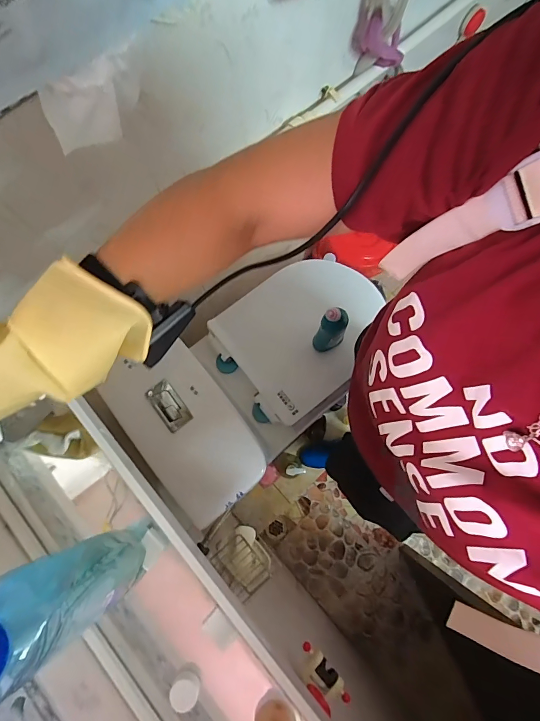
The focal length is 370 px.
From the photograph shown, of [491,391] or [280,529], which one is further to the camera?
[280,529]

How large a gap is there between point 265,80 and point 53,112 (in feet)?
1.519

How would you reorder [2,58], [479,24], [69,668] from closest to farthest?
[2,58] < [69,668] < [479,24]

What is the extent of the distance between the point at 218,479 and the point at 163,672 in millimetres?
249

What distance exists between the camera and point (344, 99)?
801mm

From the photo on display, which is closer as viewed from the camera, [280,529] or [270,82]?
[270,82]

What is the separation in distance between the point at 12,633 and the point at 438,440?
0.299m

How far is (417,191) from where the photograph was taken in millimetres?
223

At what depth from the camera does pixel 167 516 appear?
404 mm

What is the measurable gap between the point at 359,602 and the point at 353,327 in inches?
40.61

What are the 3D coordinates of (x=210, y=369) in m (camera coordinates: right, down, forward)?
(-0.164, 0.024, 1.022)

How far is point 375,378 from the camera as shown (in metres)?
0.337

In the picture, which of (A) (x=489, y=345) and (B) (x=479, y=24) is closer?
(A) (x=489, y=345)

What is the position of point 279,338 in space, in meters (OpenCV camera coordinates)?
(0.027, -0.065, 1.080)

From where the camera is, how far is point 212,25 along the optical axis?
1.705 feet

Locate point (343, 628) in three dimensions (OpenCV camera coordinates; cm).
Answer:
(26.4, 95.5, 132.2)

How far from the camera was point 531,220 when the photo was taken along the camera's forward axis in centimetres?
18.8

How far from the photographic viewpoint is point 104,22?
30.7 centimetres

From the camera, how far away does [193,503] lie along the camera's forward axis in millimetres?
600

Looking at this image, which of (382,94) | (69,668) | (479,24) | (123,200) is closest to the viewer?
(382,94)

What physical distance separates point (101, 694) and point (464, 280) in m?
0.450

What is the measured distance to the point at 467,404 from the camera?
0.263m

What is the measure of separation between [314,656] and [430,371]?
2.349 feet
